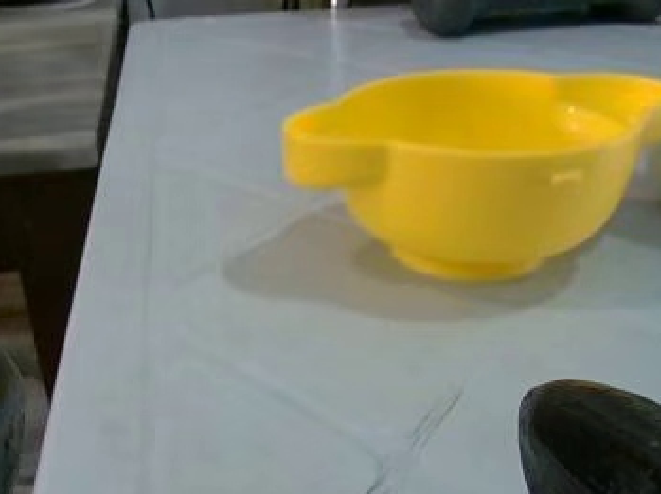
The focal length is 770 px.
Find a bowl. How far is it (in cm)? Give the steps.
Position in the image: (483, 173)
Opposite edges: (286, 176), (631, 176)
Size in pixels = 631 − 286 = 345 px
Real size ≈ 11.6 cm
Depth = focal length × real size / size in pixels = 770 × 11.6 / 345 = 25.9 cm
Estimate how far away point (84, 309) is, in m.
0.282
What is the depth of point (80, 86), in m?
0.537
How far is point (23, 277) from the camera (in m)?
0.510
